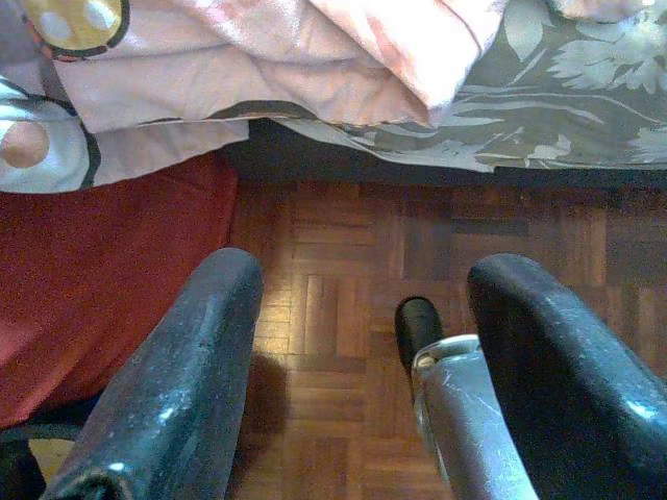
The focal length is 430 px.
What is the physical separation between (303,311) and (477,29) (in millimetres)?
518

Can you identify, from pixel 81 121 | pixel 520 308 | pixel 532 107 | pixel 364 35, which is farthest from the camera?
pixel 532 107

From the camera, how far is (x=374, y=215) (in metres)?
0.69

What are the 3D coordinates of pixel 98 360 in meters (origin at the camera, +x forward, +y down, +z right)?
(0.458, 0.121, -0.256)

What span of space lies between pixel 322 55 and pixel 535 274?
23.2 centimetres

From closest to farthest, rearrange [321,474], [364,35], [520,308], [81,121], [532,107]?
[520,308]
[364,35]
[81,121]
[532,107]
[321,474]

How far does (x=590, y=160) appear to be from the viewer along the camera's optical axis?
1.480 ft

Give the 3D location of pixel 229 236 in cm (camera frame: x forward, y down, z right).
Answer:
(68.4, -2.2, -16.7)

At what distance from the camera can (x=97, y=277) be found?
1.379ft

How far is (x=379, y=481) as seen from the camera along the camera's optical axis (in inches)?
25.96

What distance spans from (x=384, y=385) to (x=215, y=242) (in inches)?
13.67

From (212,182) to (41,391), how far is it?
30.0cm

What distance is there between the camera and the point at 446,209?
682 millimetres

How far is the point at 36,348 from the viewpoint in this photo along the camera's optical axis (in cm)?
37.5

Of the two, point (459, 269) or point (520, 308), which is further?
point (459, 269)

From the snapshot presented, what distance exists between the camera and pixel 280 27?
0.844 ft

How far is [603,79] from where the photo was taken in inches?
12.57

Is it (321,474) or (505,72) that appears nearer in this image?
(505,72)

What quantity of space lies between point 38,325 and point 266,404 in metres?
0.40

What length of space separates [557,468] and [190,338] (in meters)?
0.06

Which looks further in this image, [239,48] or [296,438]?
[296,438]

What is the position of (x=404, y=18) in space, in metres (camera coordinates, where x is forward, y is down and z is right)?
(0.241, -0.135, 0.042)

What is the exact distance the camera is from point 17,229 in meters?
0.33
